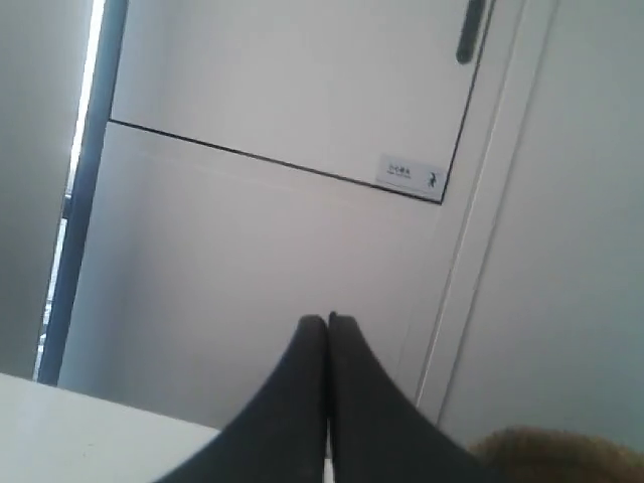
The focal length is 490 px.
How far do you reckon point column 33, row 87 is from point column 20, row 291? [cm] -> 46.3 centimeters.
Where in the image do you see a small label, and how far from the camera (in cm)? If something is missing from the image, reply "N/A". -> column 409, row 174, 114.3 centimeters
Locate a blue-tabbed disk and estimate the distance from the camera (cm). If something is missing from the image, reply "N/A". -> N/A
